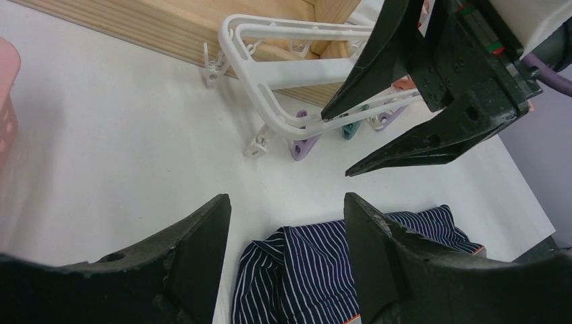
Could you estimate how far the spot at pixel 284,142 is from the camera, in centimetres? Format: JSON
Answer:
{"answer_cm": 34}
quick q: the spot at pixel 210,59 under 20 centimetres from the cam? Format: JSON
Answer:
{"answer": false}
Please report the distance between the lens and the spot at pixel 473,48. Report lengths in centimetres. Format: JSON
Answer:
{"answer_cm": 14}
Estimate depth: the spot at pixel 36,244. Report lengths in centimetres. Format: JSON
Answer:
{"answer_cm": 19}
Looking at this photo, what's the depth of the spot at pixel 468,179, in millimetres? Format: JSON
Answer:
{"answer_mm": 514}
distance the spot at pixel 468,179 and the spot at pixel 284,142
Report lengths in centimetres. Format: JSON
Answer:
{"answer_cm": 37}
